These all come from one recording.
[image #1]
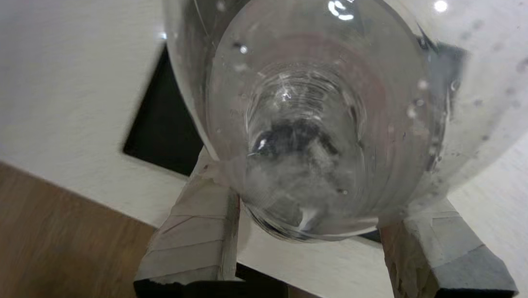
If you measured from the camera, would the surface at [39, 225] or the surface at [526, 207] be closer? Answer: Should be the surface at [526, 207].
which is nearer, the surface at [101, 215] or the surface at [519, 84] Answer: The nearer one is the surface at [519, 84].
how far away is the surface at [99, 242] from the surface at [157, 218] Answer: Roughly 104.3 centimeters.
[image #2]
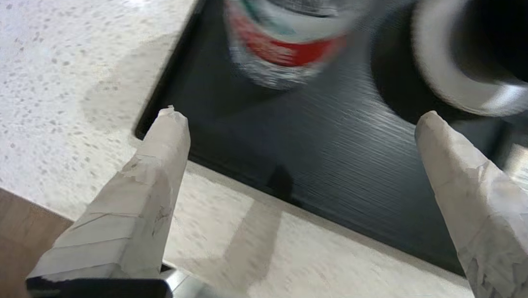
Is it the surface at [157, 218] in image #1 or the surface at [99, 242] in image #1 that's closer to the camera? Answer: It's the surface at [157, 218] in image #1.
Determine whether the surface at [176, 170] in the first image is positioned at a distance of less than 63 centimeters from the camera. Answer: yes
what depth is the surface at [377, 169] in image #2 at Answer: About 20.8 centimeters from the camera.
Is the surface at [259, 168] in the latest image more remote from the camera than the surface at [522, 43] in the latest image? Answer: yes
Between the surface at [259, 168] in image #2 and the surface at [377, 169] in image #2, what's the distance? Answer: Estimated: 8.0 centimeters.
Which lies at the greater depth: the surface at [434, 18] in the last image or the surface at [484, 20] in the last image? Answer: the surface at [434, 18] in the last image
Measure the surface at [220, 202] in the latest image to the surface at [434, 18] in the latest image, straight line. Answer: Roughly 18.7 centimeters in a straight line.
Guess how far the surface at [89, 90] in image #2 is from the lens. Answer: The surface at [89, 90] in image #2 sits about 21.2 centimeters away.
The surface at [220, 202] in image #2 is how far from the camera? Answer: I'd estimate 20.9 centimeters.
